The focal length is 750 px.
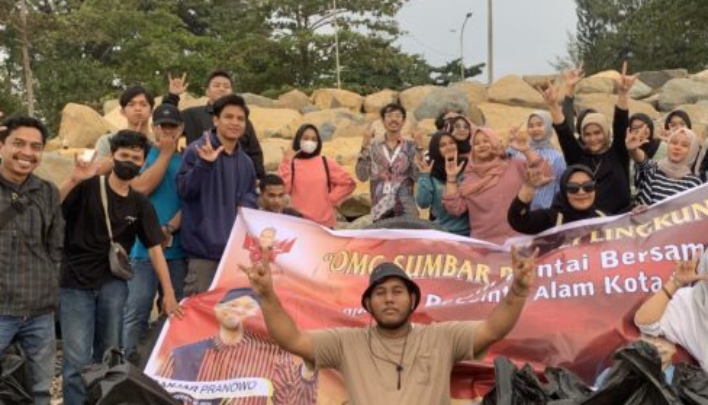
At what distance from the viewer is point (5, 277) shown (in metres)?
3.77

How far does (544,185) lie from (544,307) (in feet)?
4.12

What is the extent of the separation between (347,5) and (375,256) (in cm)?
2188

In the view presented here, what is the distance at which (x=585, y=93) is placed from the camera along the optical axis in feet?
53.9

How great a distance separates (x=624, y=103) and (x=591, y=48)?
134 ft

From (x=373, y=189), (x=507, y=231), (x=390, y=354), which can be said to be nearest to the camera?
(x=390, y=354)

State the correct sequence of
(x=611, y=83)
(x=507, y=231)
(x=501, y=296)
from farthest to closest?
(x=611, y=83)
(x=507, y=231)
(x=501, y=296)

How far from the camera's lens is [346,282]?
14.1 feet

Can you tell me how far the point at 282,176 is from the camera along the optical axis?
6011mm

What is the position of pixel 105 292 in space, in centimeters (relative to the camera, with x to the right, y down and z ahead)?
(-138, 50, 426)

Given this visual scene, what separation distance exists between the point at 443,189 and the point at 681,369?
8.37ft

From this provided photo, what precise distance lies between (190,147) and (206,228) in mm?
515

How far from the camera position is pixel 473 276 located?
13.8ft

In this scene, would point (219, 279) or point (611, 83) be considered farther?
point (611, 83)

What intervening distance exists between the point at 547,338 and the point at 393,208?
7.79 feet

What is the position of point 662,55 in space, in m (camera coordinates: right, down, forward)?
(14.17, -6.74, 33.96)

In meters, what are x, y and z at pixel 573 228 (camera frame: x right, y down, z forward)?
(1.26, 0.15, 4.22)

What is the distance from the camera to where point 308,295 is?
4.31 meters

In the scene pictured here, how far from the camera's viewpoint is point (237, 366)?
4.10m

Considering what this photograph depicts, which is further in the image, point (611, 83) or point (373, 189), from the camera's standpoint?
point (611, 83)

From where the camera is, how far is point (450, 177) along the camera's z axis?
16.8 feet

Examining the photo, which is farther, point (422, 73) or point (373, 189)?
point (422, 73)

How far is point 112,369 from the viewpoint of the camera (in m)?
3.62
